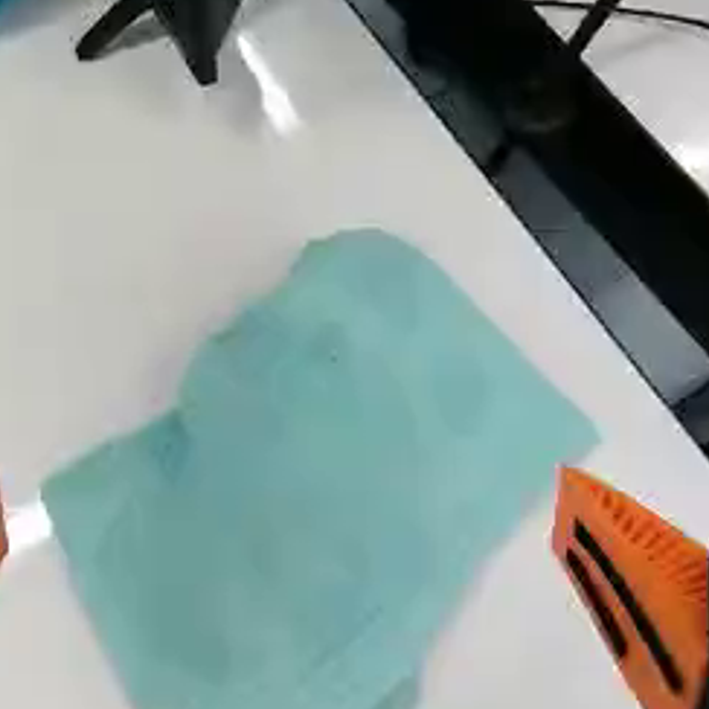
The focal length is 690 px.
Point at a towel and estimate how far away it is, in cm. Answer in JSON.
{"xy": [283, 539], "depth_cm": 30.0}
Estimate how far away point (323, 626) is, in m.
0.29
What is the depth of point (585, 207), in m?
0.40
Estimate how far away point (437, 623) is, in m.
0.30
